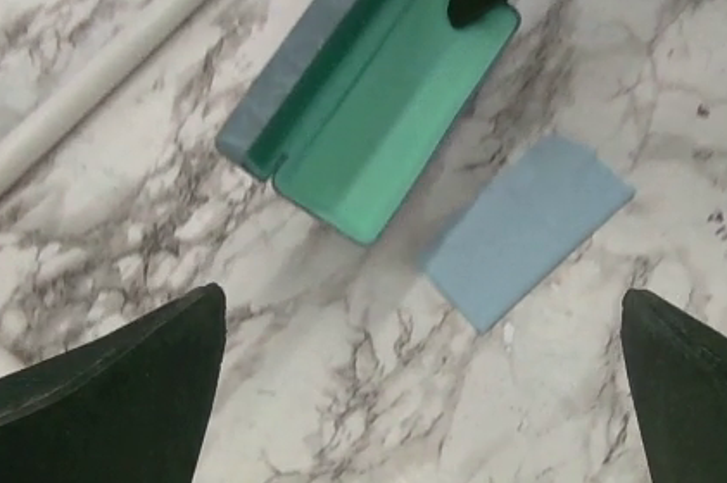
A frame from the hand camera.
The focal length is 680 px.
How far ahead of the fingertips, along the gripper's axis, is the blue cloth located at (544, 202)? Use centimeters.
21.2
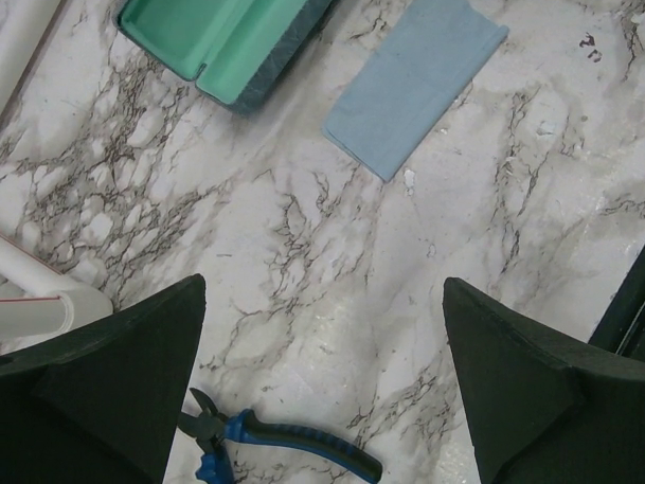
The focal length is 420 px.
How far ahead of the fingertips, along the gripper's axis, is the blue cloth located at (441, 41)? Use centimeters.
22.0
